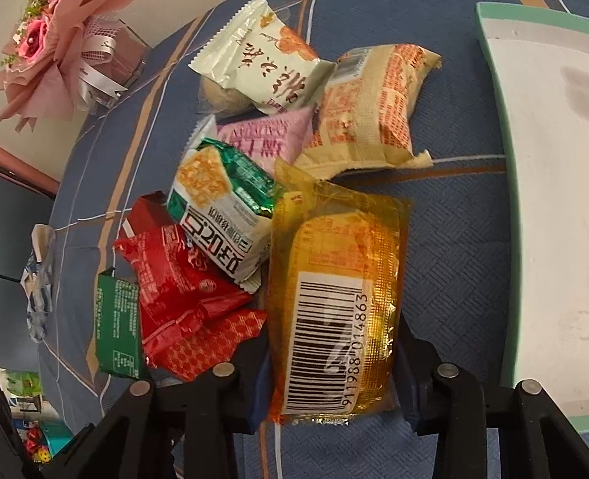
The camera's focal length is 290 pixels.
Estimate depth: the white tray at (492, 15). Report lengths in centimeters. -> 10.9 cm
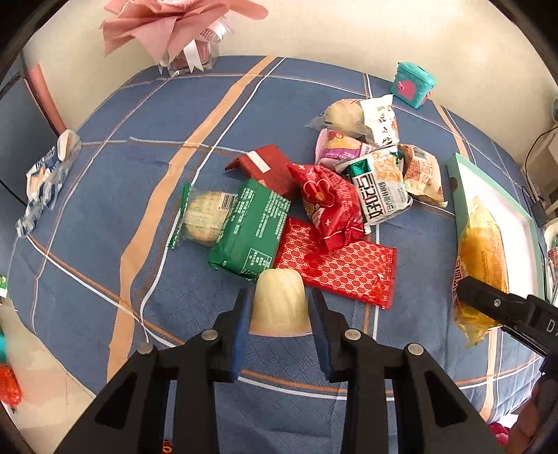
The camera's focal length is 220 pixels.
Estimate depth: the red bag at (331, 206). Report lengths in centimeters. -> 15.8 cm
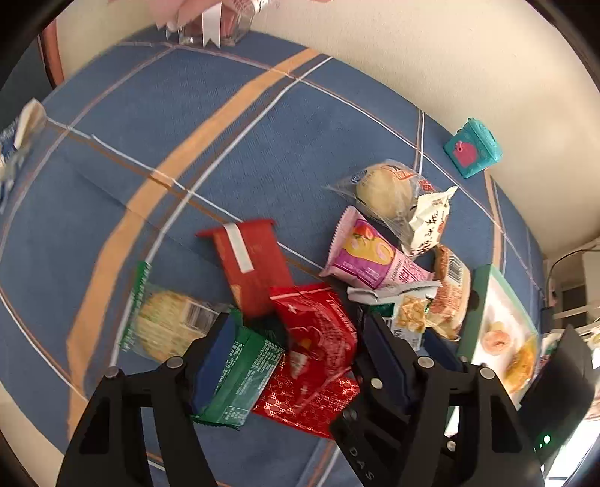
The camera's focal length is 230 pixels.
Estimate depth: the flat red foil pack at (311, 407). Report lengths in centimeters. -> 14.6 cm
